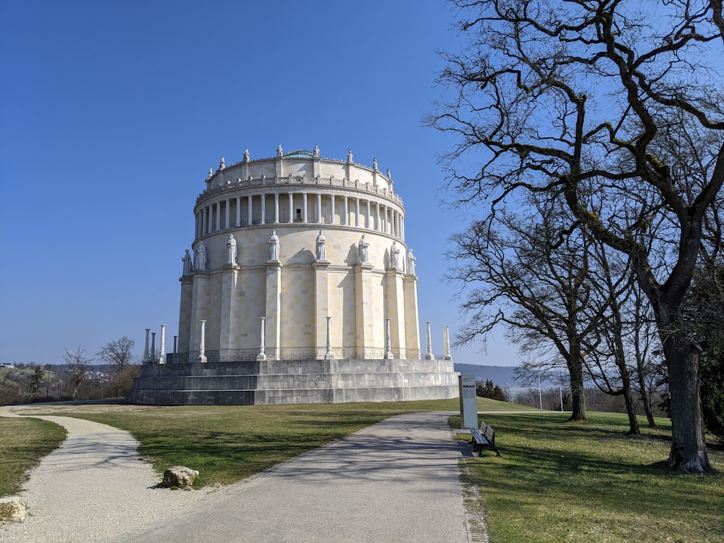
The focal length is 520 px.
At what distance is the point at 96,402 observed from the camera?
1818 inches

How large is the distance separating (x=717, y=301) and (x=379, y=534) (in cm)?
1177

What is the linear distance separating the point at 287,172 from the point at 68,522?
46.2 m

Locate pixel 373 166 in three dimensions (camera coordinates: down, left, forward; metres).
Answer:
(-11.78, -1.34, 57.91)

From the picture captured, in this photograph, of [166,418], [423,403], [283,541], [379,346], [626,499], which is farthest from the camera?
[379,346]

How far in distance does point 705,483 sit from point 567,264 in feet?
28.8

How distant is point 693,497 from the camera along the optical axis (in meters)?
10.7

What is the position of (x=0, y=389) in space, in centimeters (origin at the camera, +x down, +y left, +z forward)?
(1798, 5525, 7912)

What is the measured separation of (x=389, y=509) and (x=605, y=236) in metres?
10.2

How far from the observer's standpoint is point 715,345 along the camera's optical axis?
15086 mm

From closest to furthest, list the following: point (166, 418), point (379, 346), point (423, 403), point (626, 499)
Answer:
point (626, 499) < point (166, 418) < point (423, 403) < point (379, 346)

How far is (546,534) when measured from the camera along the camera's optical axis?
299 inches

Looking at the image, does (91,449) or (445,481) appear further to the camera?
(91,449)

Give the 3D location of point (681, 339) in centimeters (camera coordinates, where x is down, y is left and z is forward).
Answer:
(170, -802, 1300)

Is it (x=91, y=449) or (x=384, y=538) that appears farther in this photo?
(x=91, y=449)

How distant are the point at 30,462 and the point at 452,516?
11456 millimetres

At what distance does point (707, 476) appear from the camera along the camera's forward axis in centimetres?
1303

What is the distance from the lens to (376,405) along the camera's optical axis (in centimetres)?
3516

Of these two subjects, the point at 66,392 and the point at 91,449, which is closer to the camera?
the point at 91,449

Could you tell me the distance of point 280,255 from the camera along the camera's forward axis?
49.9 metres

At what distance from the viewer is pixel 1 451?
50.4 feet

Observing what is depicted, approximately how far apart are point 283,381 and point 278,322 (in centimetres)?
1082

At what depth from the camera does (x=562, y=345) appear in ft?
81.4
